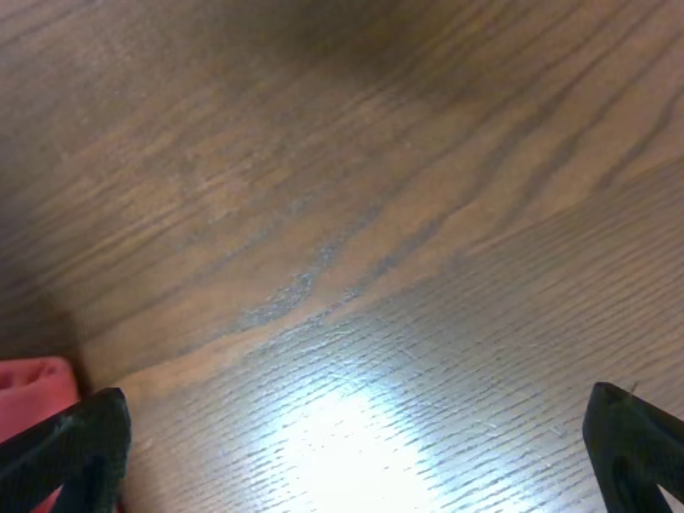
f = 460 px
the surface at (341, 403) depth from viewpoint: 235mm
the surface at (20, 220) depth from viewpoint: 238mm
the surface at (207, 127) depth from viewpoint: 224mm
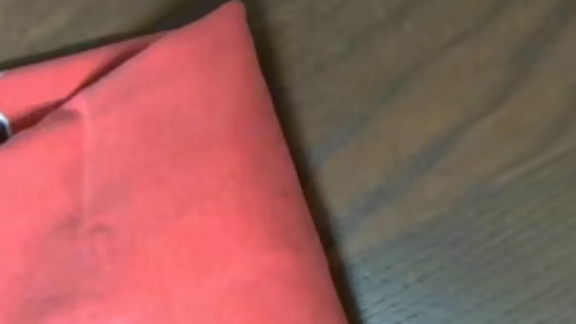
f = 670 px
the surface at (542, 216) depth from viewpoint: 217mm
the surface at (308, 304) depth from viewpoint: 198mm
the surface at (470, 296) depth from viewpoint: 222mm
